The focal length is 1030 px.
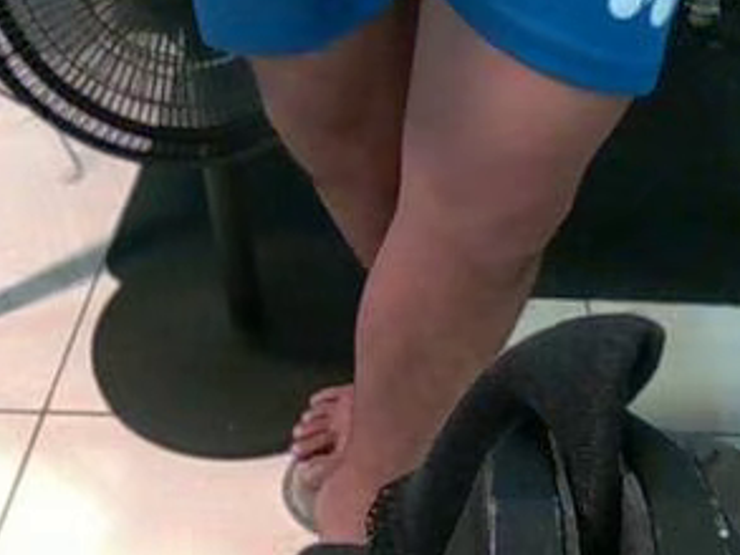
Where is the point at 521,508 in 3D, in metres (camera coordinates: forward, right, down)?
(0.080, 0.012, 0.018)

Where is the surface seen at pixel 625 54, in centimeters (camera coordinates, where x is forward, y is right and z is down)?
(49.0, 12.3, -10.8)

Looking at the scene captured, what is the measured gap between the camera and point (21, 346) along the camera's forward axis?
1073mm

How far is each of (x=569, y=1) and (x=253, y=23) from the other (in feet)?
0.586

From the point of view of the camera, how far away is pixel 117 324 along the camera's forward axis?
1.076 m

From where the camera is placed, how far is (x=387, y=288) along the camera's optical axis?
2.099ft

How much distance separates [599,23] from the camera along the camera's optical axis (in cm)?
47.9

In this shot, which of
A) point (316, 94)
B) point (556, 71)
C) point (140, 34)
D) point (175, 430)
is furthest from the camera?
point (175, 430)

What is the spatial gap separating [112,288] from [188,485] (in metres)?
0.279

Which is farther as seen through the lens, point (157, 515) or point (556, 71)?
point (157, 515)

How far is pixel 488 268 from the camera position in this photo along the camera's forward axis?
586mm

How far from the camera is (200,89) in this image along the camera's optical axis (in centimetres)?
79.1

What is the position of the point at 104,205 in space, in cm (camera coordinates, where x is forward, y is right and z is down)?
(123.2, -30.4, -8.3)

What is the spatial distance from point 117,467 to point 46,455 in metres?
0.068

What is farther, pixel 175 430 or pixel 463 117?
pixel 175 430

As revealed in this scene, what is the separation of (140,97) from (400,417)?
1.020 ft

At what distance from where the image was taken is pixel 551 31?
0.482m

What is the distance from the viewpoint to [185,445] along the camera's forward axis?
3.168ft

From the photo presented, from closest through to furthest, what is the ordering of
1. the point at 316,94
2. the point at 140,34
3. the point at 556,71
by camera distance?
1. the point at 556,71
2. the point at 316,94
3. the point at 140,34

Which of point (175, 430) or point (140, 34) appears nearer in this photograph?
point (140, 34)

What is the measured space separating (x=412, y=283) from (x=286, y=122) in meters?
0.127

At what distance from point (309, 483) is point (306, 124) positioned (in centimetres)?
39.5

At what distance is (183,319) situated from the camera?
3.525 feet
